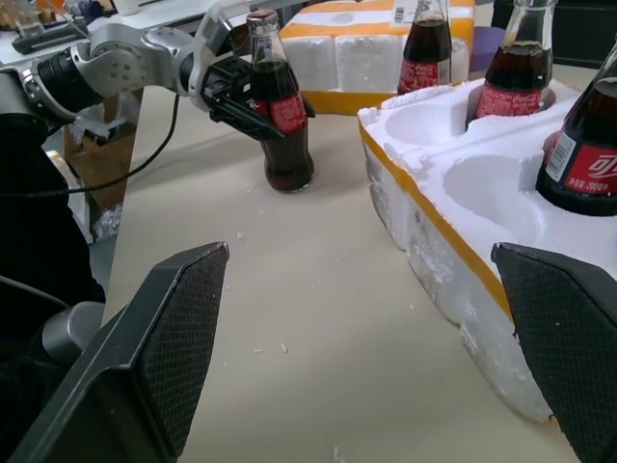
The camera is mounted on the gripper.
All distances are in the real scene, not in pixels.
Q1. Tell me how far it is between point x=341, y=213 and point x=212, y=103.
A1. 169 mm

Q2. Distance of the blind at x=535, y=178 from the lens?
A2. blind not found

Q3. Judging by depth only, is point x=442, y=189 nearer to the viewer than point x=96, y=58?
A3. yes

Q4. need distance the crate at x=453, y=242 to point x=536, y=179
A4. 98 mm

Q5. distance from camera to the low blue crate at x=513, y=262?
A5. not in frame

